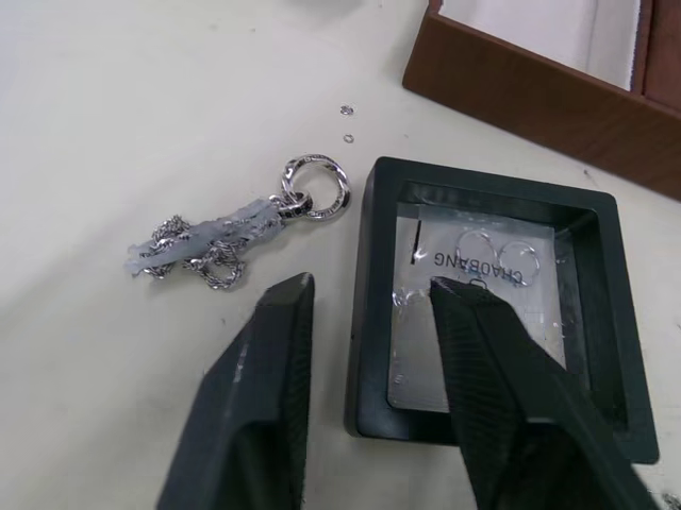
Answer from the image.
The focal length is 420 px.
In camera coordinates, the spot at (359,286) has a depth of 11.0 centimeters.
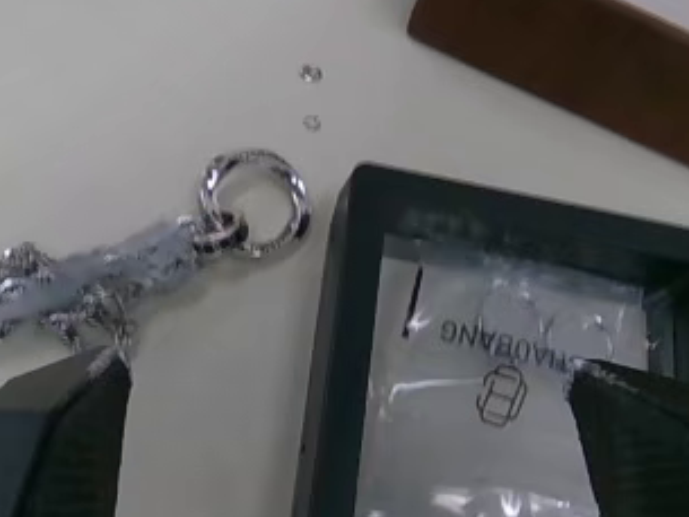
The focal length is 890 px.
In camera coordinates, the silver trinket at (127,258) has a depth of 14.5 centimeters.
